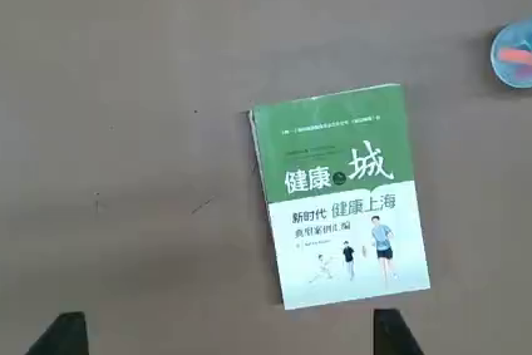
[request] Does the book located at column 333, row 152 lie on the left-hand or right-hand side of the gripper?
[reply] Right, that's it.
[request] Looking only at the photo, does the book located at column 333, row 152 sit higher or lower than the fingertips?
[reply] The book located at column 333, row 152 is higher in the photo.
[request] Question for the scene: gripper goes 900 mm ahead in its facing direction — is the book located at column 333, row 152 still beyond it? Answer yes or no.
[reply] No.
